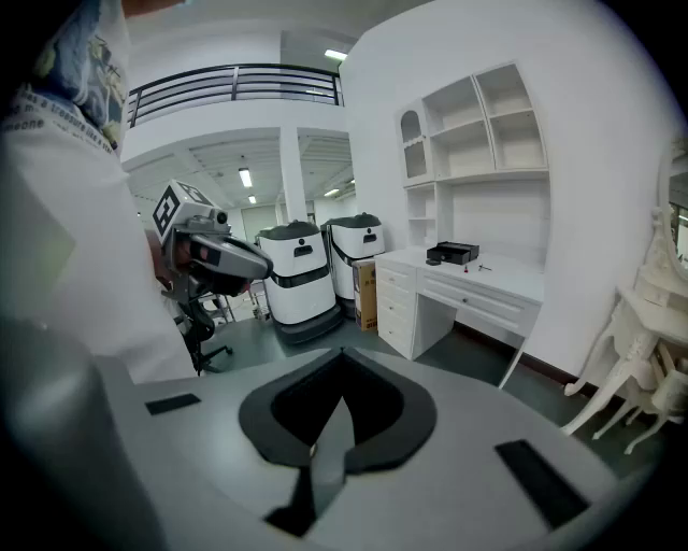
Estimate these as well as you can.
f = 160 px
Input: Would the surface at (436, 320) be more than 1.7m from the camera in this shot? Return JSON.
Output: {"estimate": false}
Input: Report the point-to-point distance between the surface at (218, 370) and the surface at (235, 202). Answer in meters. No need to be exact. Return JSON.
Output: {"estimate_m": 4.9}
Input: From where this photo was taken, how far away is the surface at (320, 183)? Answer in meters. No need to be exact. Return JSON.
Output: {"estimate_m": 4.1}
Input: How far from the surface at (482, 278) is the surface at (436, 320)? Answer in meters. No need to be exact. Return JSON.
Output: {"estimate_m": 0.6}
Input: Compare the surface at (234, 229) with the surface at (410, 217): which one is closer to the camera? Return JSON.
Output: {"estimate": "surface at (410, 217)"}
